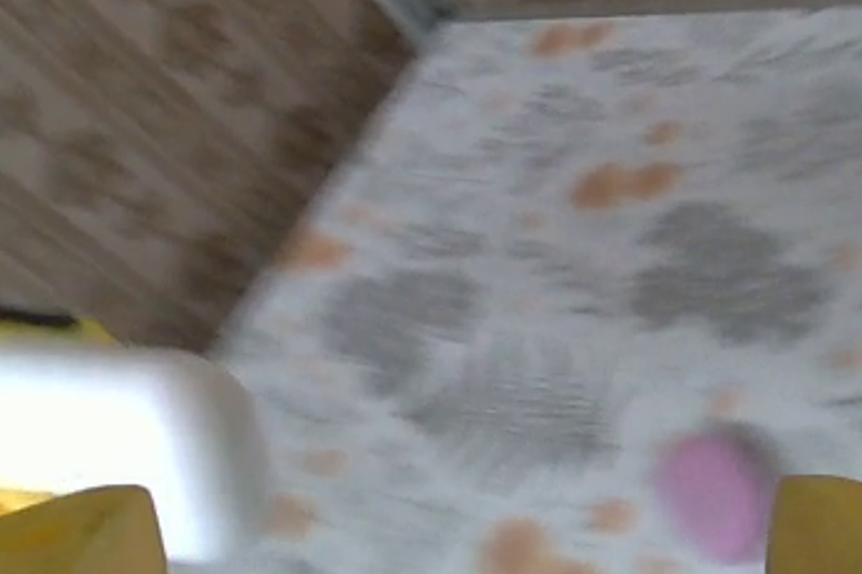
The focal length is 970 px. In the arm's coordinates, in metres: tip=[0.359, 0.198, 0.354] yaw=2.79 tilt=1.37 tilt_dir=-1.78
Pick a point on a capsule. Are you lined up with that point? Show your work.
Capsule: pixel (100, 443)
Spot straight below the gripper: below the image
Offset right in the image ≈ -0.078 m
Offset up in the image ≈ 0.045 m
Image right, in the arm's axes = (cos(yaw), sin(yaw)) = (cos(2.79), sin(2.79)) = (-0.939, 0.344)
Image up, in the arm's axes = (-sin(yaw), cos(yaw)) = (-0.344, -0.939)
Move = offset right * image right + offset up * image up = -0.078 * (-0.939, 0.344) + 0.045 * (-0.344, -0.939) = (0.058, -0.069) m
Goal = tip + move = (0.359, 0.198) + (0.058, -0.069) = (0.417, 0.129) m
Length of the move = sqrt(0.058^2 + (-0.069)^2) = 0.090 m
Lined up (within 0.02 m)? 0.090 >= 0.02, so no
